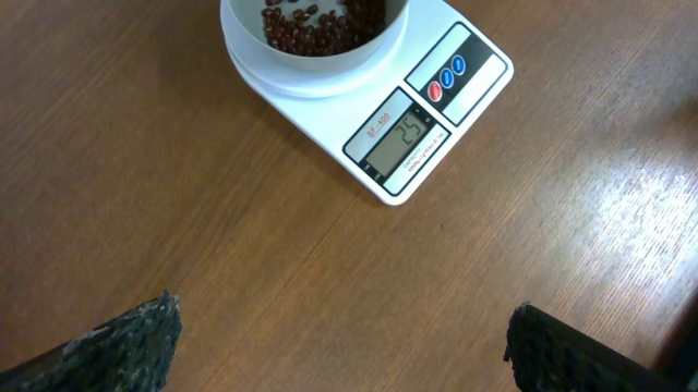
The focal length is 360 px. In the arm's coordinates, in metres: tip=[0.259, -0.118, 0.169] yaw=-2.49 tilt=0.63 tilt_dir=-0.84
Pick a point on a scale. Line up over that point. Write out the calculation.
Scale: pixel (386, 113)
Spot straight below the gripper: (360, 279)
Gap right in the image ≈ 0.020 m
Gap up in the image ≈ 0.127 m
Image right, in the arm's axes = (cos(yaw), sin(yaw)) = (cos(-2.49), sin(-2.49)) = (-0.795, -0.606)
Image up, in the arm's axes = (-sin(yaw), cos(yaw)) = (0.606, -0.795)
Move = gap right * image right + gap up * image up = 0.020 * (-0.795, -0.606) + 0.127 * (0.606, -0.795) = (0.061, -0.113) m
Target = tip + move = (0.259, -0.118) + (0.061, -0.113) = (0.320, -0.231) m
Distance to move = sqrt(0.061^2 + (-0.113)^2) = 0.128 m
Lined up to begin with (within 0.02 m)? 0.128 >= 0.02, so no
